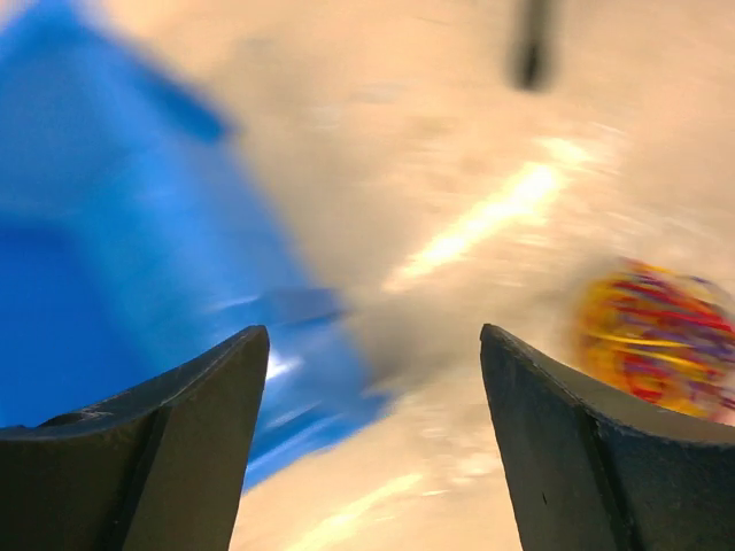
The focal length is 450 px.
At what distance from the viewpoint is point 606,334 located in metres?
0.240

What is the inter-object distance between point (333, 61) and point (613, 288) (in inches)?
8.34

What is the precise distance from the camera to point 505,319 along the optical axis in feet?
0.853

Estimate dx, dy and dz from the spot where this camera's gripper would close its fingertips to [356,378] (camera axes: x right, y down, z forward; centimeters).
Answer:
(-1.1, 4.0, 12.7)

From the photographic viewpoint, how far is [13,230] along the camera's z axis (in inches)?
10.51

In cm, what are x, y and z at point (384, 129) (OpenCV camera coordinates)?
(0.5, -9.3, 27.3)

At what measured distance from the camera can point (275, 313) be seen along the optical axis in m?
0.285

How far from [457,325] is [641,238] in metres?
0.111

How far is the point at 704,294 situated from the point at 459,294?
5.12 inches

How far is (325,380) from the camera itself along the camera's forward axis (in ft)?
0.914

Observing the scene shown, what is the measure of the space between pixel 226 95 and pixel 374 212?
12.6 cm

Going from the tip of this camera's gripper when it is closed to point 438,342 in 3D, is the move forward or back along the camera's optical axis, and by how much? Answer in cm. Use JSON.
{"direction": "forward", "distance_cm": 11.8}

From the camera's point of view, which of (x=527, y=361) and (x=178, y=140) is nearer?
(x=527, y=361)

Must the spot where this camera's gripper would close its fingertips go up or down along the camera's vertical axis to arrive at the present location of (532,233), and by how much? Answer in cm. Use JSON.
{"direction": "up", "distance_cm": 4.6}

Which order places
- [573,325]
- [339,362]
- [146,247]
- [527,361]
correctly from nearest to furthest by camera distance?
1. [527,361]
2. [573,325]
3. [339,362]
4. [146,247]

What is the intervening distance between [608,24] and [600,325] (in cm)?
16.7

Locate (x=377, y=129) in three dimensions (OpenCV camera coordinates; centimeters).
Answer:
(0.0, -9.3, 27.4)

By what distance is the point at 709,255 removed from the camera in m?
0.240

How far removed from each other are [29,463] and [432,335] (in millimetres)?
231

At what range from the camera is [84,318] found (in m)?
0.276

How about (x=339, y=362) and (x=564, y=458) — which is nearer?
(x=564, y=458)

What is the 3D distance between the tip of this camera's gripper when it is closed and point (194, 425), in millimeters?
69

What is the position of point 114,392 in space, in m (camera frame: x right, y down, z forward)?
(-0.154, 0.064, 0.263)

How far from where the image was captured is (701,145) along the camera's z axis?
240 mm

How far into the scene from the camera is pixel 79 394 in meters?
0.243

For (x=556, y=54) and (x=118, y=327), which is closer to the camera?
(x=556, y=54)

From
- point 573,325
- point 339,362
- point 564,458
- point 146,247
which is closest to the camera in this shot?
point 564,458
